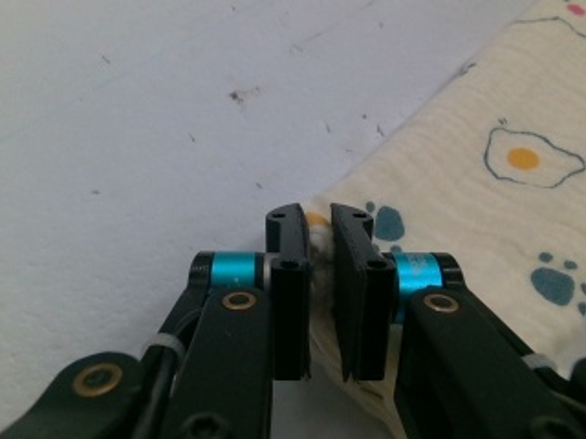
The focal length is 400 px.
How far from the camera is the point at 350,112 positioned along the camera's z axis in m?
0.163

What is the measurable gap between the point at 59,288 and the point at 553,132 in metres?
0.180

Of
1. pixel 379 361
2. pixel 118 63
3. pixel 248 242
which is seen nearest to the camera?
pixel 379 361

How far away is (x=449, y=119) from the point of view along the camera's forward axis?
5.74 inches

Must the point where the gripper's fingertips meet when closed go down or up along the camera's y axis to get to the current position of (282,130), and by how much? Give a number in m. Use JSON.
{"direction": "up", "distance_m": 0.042}

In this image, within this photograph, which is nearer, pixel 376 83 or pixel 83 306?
pixel 83 306

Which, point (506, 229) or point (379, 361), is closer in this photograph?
point (379, 361)

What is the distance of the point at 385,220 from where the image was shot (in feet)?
0.374

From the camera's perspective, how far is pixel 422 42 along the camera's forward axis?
0.625 feet

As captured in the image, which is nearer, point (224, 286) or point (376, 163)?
point (224, 286)

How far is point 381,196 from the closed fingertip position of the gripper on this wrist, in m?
0.027

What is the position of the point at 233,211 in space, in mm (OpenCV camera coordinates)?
(-20, -3, 134)

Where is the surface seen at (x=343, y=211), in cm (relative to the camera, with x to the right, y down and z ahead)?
(1.2, -0.2, 9.8)

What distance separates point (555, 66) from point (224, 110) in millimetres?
146

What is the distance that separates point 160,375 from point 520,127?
15.1 cm

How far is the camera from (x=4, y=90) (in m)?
0.148

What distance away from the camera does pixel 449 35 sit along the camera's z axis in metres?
0.196

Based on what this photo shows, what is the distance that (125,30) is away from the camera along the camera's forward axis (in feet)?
0.568

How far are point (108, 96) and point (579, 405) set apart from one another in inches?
6.52

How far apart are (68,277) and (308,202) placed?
7.6 centimetres

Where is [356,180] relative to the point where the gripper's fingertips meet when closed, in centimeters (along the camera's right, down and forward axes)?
(1.5, -2.0, 1.3)

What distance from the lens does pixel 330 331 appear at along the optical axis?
3.70 inches

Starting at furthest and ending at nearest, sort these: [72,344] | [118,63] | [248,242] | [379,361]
[118,63] > [248,242] > [72,344] > [379,361]

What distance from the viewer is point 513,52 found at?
0.176 m

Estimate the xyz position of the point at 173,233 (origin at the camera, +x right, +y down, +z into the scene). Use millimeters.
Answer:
(-39, 4, 127)

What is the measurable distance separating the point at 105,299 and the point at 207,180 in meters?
0.051

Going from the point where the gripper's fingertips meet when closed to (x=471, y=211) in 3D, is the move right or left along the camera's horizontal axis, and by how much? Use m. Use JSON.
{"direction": "right", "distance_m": 0.047}
